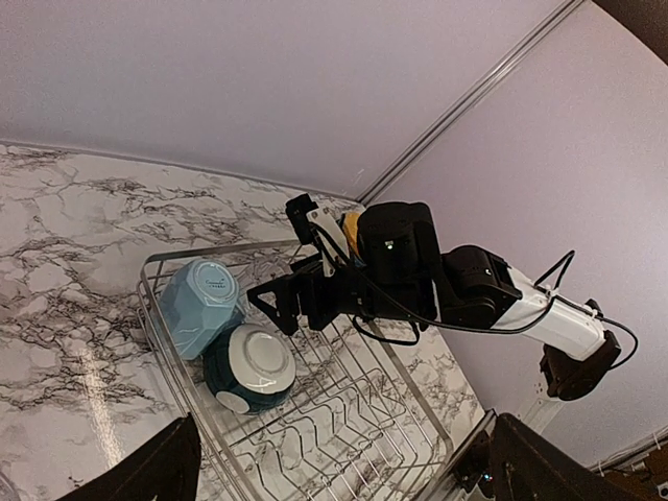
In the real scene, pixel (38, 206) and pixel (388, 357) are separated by 66.7cm, point to point.
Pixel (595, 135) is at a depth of 67.4cm.
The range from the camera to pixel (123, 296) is 39.1cm.
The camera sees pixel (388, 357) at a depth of 68.5cm.
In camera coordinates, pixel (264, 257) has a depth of 62.8cm.
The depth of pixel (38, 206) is 35.9cm.
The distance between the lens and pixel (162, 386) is 35.9cm.
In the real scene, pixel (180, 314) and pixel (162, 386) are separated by 11.2cm, point to point.
